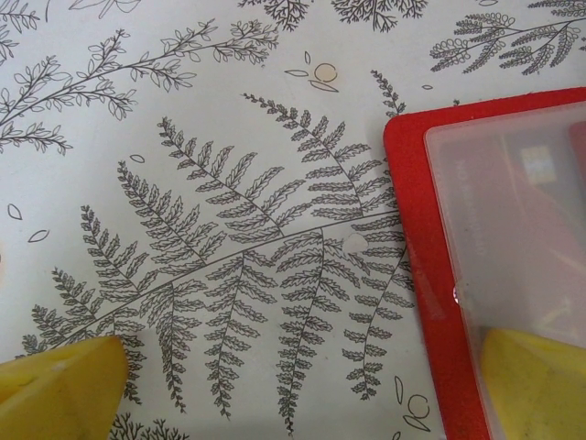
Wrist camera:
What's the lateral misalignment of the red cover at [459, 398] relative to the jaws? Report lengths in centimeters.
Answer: Looks like 4.1cm right.
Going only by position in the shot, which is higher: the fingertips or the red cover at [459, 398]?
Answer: The fingertips are higher in the shot.
